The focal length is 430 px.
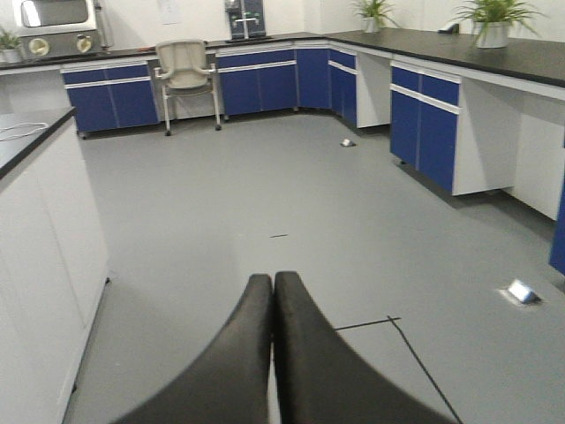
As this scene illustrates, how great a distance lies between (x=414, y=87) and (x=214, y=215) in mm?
1380

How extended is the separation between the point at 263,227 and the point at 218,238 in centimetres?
25.2

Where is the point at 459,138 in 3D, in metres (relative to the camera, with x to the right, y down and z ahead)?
(0.938, -0.273, 2.193)

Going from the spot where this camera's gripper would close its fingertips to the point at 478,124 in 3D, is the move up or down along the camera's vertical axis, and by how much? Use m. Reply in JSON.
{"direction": "up", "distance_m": 0.367}

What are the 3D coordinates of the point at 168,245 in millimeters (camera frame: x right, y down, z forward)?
(-540, 272, 2265)

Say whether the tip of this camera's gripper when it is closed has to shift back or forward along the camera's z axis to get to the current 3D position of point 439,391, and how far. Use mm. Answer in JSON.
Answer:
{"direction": "forward", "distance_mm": 1193}

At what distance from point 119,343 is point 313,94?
11.080 feet

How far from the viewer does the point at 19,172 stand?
1.219 meters

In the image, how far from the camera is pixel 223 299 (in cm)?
178.4

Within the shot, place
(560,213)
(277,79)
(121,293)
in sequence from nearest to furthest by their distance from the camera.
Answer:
(560,213)
(121,293)
(277,79)

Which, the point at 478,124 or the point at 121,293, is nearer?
the point at 121,293

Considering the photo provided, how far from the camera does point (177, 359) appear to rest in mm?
1502

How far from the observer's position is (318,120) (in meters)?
4.332

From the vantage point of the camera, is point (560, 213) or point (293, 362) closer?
point (293, 362)

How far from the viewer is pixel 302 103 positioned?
4.587 m

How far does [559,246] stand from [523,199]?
30.43 inches

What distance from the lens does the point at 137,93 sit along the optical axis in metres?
4.320

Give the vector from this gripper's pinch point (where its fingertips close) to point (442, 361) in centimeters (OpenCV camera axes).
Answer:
(54.9, 51.4, 129.2)

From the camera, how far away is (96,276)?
5.894ft

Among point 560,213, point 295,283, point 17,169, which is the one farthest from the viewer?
point 560,213

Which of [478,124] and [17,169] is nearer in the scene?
[17,169]

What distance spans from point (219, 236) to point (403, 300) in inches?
39.60

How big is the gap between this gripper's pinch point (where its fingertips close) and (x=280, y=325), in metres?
0.025

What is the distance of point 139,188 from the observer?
3076 millimetres

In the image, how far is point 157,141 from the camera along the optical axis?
419.6 cm

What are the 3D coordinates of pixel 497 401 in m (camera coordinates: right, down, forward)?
(0.649, 0.601, 1.262)

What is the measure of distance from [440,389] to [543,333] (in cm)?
45.1
